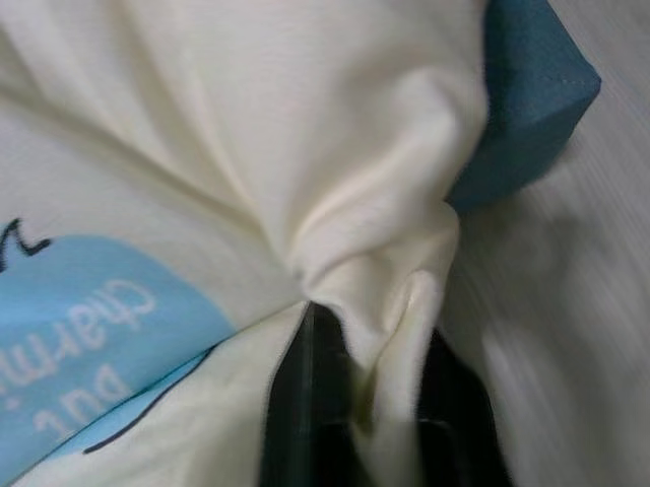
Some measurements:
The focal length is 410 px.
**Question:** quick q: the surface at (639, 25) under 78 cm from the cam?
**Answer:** Yes.

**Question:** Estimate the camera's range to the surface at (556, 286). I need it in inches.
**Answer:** 14.6 in.

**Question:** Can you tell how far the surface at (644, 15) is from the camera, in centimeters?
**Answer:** 42.6 cm.

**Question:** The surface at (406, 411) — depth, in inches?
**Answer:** 2.6 in.

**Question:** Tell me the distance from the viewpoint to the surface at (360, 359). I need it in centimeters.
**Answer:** 7.1 cm.

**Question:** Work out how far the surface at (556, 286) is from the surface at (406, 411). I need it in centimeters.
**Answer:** 36.4 cm.

